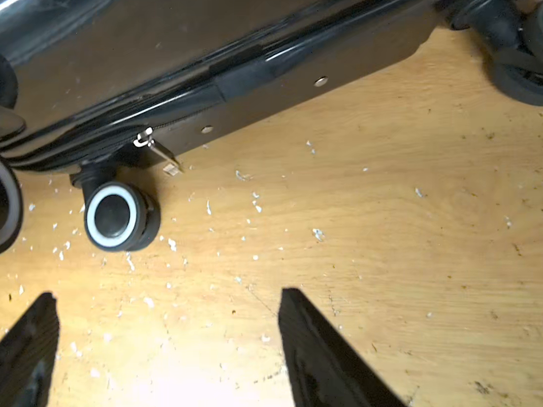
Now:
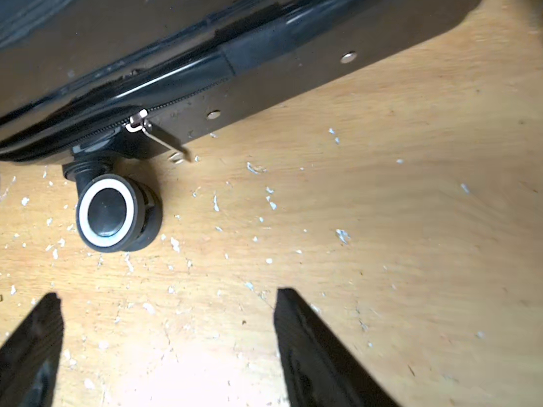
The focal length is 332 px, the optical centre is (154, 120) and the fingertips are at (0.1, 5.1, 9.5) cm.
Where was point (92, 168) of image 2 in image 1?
[97, 176]
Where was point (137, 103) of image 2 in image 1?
[144, 123]
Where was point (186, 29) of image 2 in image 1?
[186, 66]
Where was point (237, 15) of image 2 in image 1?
[227, 55]
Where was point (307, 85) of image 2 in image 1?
[288, 104]
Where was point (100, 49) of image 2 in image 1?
[114, 82]
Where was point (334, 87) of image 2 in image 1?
[310, 105]
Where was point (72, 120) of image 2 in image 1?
[87, 137]
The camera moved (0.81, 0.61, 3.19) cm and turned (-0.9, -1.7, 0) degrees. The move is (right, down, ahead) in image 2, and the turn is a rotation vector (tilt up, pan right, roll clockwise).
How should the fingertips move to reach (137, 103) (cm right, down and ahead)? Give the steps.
Match in image 1: (144, 123)
Lens distortion: small
With the camera's turn undone = (144, 123) rotated by (0.9, 1.7, 0) degrees = (154, 118)
Parallax in x = 154 - 137 = 17 px
Pixels from centre = 154 - 154 = 0 px
Depth = (focal length * move right - pixels from centre * move ahead) / parallax = (332 * 0.81 - 0 * 3.19) / 17 = (268.92 - 0) / 17 = 268.92 / 17 = 15.8 cm
Right of the camera = (x - centre x) * depth / focal length = (137 - 154) * 15.8 / 332 = -0.8 cm
Down from the camera = (y - centre y) * depth / focal length = (103 - 120) * 15.8 / 332 = -0.8 cm
Offset = (right, down, depth) - fingertips = (-0.8, -0.8, 15.8) - (0.1, 5.1, 9.5) = (-0.9, -5.9, 6.3) cm
Is that point where the fingertips would close? no
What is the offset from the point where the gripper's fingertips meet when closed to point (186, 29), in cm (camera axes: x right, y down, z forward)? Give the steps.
Match in image 1: (186, 66)
Lens distortion: small
With the camera's turn undone = (186, 66) rotated by (0.9, 1.7, 0) degrees = (196, 60)
Parallax in y = 60 - 29 = 31 px
Pixels from centre = 60 - 120 = -60 px
Depth = (focal length * move down - pixels from centre * move ahead) / parallax = (332 * 0.61 - (-60) * 3.19) / 31 = (202.52 - (-191.4)) / 31 = 393.92 / 31 = 12.7 cm
Right of the camera ~ 1.2 cm
Down from the camera ~ -3.3 cm
Offset = (right, down, depth) - fingertips = (1.2, -3.3, 12.7) - (0.1, 5.1, 9.5) = (1.1, -8.4, 3.2) cm
Is that point where the fingertips would close? no
